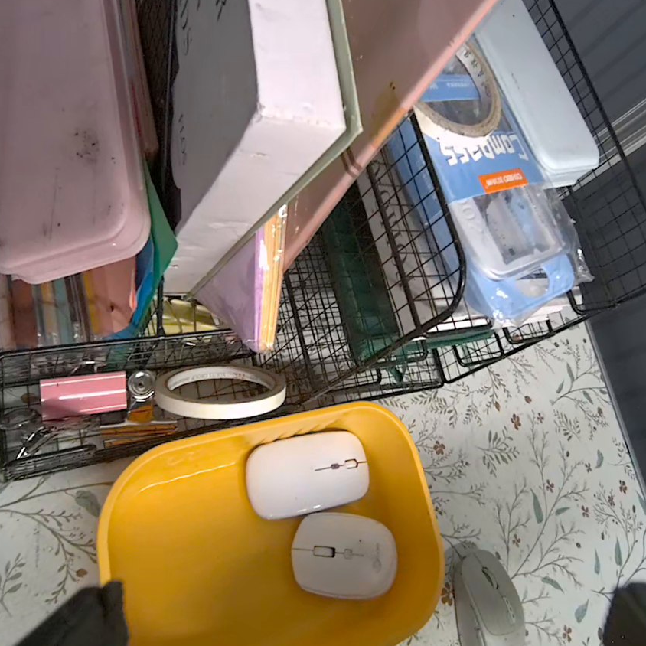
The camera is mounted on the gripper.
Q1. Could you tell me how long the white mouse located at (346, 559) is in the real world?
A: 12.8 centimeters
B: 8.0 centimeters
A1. B: 8.0 centimeters

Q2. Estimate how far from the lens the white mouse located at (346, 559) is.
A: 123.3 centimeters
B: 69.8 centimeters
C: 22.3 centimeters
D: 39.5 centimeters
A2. D: 39.5 centimeters

